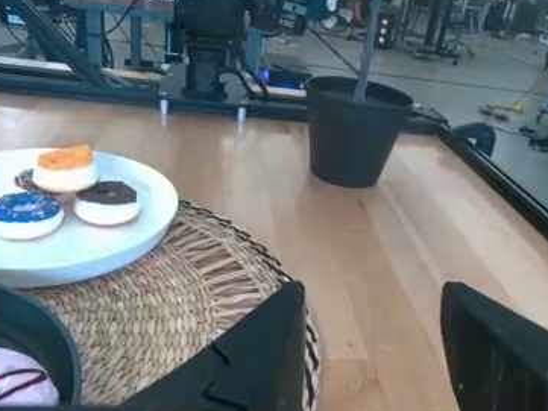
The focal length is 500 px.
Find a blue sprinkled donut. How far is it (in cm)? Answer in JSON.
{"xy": [17, 207], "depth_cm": 35.7}
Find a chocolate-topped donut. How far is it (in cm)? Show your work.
Location: (111, 191)
Opposite edges: (78, 192), (135, 192)
Span in pixels = 135 - 78 = 57 px
Physical span ≈ 4.3 cm
Depth = focal length · physical span / span in pixels = 500 · 4.3 / 57 = 37.7 cm
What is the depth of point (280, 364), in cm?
7.5
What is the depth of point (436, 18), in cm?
453.1
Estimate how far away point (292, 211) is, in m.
0.48
